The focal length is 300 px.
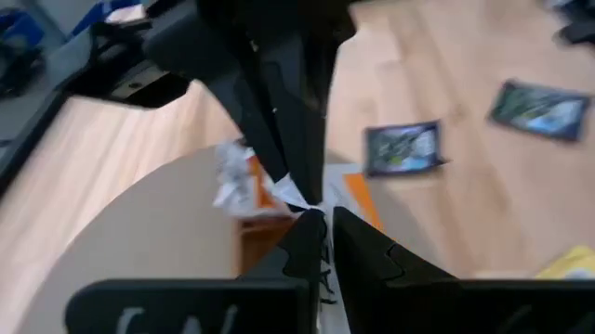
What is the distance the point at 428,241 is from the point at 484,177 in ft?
0.274

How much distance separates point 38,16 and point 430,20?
9.049ft

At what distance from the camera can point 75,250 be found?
1.029ft

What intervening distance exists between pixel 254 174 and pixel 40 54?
3.229 metres

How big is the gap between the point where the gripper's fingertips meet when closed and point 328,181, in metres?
0.015

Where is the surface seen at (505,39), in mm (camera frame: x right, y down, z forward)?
(253, -161, 368)

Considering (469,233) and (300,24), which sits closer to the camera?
(300,24)

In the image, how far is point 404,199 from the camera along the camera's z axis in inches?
10.73

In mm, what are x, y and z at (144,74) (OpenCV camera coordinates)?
(-74, -45, 141)

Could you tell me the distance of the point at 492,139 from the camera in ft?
0.953

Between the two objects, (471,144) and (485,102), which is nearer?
(471,144)

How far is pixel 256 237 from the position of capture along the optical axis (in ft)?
0.767

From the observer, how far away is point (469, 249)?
0.237 meters

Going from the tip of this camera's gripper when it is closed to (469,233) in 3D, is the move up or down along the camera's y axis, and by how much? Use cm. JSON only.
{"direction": "down", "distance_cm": 3.3}

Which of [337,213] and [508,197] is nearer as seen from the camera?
[337,213]

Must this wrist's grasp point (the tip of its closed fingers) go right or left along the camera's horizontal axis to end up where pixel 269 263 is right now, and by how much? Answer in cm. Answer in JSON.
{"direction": "left", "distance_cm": 1.7}

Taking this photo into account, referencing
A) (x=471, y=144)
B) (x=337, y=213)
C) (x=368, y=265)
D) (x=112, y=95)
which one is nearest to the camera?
(x=368, y=265)

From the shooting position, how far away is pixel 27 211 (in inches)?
14.35

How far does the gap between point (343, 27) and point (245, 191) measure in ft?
0.443

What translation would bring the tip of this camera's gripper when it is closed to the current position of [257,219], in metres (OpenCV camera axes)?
(-0.042, 0.019, 0.119)

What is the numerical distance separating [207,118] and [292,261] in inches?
14.25

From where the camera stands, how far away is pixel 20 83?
7.427 feet

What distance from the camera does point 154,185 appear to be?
0.345 m

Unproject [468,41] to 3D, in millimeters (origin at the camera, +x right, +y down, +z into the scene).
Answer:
(214, -164, 379)

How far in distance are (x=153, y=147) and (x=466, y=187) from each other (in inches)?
14.13

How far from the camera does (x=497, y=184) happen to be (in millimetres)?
263

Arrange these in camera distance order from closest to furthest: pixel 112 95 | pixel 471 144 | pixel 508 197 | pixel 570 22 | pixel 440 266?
pixel 112 95 < pixel 440 266 < pixel 508 197 < pixel 471 144 < pixel 570 22
